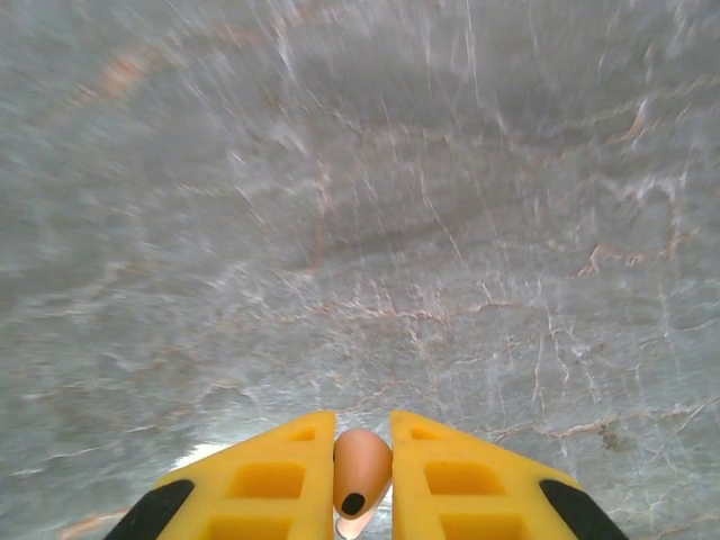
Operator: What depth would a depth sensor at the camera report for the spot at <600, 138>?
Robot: ~16.7 cm.
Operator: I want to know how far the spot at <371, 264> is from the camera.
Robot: ~17.0 cm.
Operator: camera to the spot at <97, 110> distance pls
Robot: ~16.5 cm.
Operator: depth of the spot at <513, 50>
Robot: ~16.4 cm.
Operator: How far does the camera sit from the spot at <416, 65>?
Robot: ~16.5 cm.
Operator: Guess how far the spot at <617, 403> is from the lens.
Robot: ~17.5 cm.
